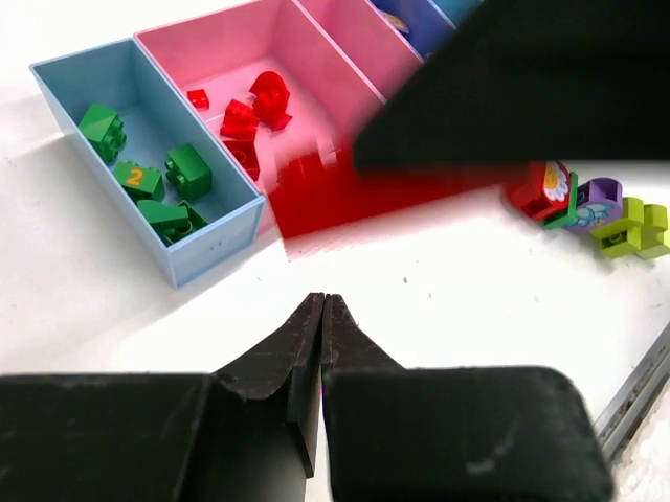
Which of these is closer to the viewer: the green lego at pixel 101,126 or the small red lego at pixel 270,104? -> The green lego.
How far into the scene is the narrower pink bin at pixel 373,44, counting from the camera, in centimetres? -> About 42.0 centimetres.
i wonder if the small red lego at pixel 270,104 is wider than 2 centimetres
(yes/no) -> Yes.
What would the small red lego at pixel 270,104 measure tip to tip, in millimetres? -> About 51 millimetres.
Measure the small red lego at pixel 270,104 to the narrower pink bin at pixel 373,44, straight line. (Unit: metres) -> About 0.135 metres.
